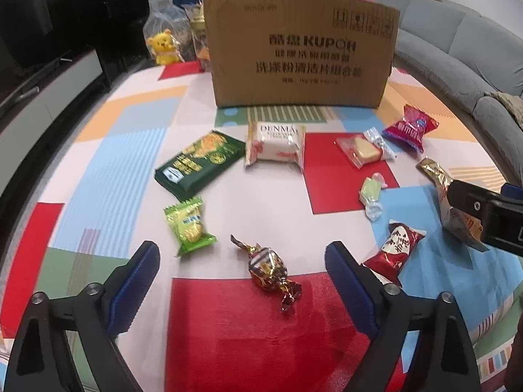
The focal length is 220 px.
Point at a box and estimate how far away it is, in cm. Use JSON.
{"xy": [303, 48], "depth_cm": 20.9}
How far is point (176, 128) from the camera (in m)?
0.257
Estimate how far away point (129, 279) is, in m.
0.077
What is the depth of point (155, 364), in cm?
9.7
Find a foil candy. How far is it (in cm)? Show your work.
Location: (269, 269)
Opposite edges: (252, 279), (281, 258)
Size in pixels = √((281 - 252)² + (279 - 258)²) = 36 px
Actual size ≈ 2.1 cm
Depth = focal length · actual size / size in pixels = 220 · 2.1 / 36 = 12.8 cm
